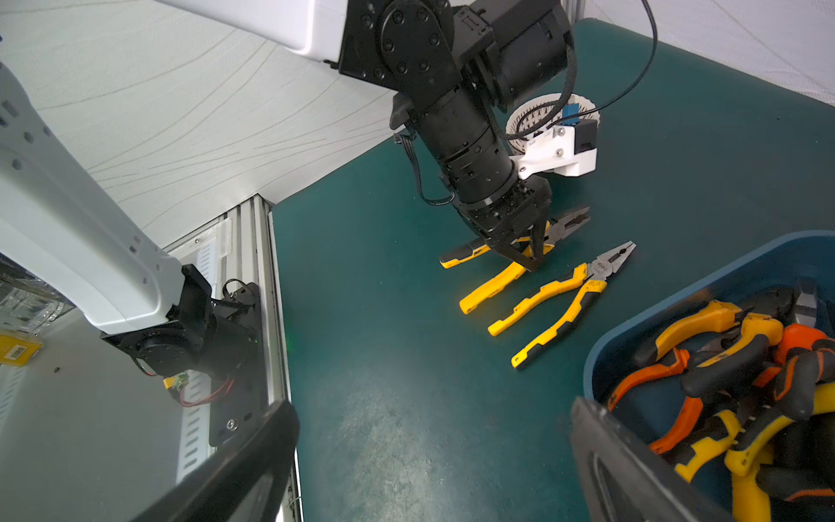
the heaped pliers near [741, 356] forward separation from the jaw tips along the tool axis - 96 mm
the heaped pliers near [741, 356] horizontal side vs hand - right
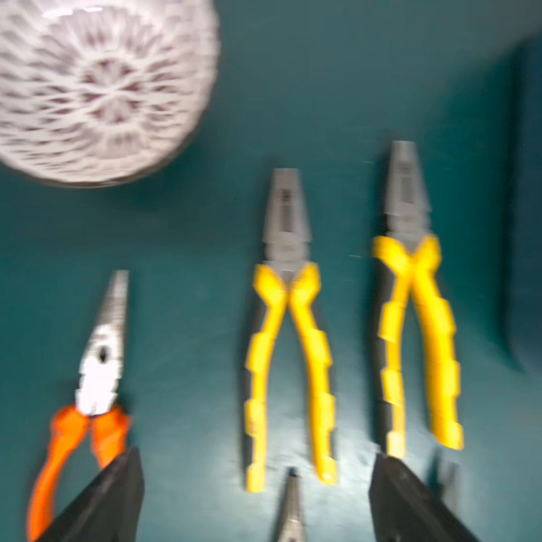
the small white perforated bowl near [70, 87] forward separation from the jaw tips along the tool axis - 137 mm
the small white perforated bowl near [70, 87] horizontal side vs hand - left
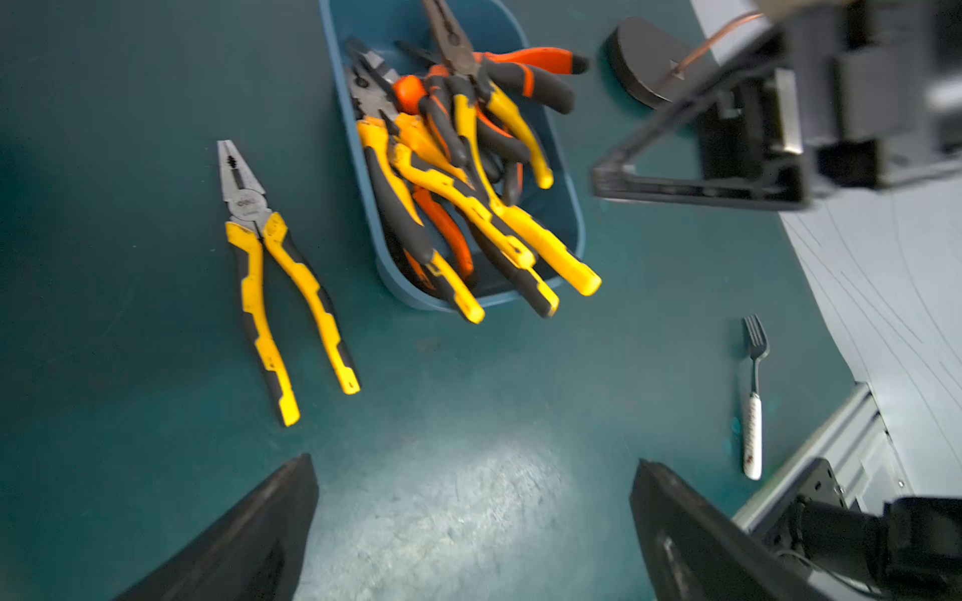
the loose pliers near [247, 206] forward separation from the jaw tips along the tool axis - 155 mm
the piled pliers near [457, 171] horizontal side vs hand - left
